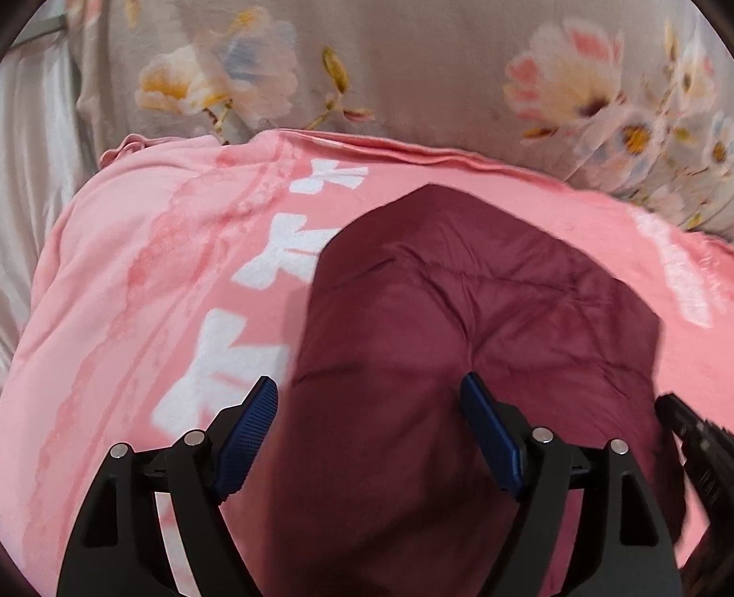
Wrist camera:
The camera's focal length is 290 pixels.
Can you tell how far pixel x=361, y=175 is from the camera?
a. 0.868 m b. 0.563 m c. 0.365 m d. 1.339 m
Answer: c
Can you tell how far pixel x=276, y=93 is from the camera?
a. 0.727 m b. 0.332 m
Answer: b
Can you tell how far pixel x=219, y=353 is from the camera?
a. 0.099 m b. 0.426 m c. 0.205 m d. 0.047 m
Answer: c
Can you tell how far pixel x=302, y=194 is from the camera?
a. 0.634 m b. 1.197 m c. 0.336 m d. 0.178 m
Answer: c
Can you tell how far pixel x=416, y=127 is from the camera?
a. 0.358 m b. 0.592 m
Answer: a
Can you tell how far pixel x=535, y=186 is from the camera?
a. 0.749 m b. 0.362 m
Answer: b
